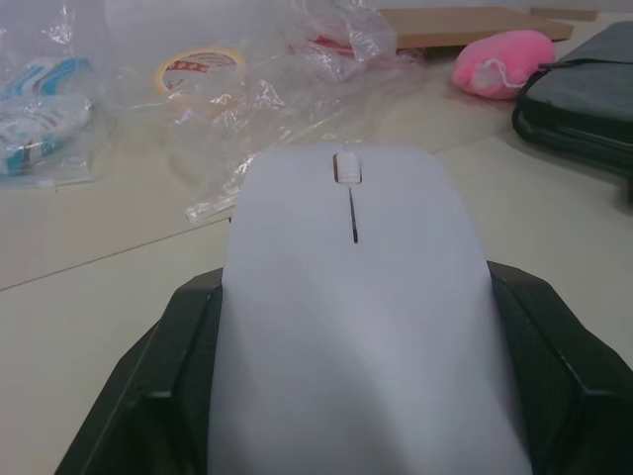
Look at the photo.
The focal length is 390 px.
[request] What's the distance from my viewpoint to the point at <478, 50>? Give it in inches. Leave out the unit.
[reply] 14.5
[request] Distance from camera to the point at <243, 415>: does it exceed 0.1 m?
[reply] No
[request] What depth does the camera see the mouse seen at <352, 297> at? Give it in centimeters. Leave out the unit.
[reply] 7.8
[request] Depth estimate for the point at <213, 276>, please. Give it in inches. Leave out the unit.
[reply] 3.4
